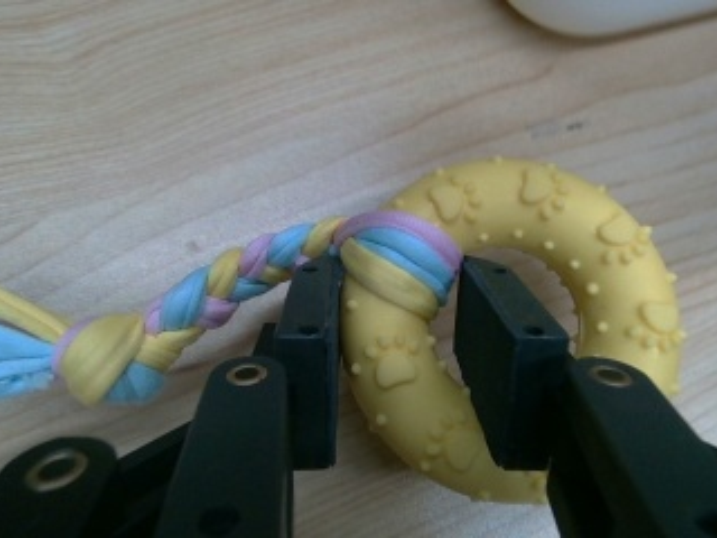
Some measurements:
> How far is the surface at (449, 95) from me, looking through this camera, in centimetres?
14.9 cm
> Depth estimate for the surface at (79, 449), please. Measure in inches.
2.3 in
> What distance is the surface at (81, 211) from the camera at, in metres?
0.128 m
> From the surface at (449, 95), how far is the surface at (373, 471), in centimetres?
10.9 cm
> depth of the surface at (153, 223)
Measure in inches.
5.1 in
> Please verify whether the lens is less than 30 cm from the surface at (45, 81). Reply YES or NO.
YES
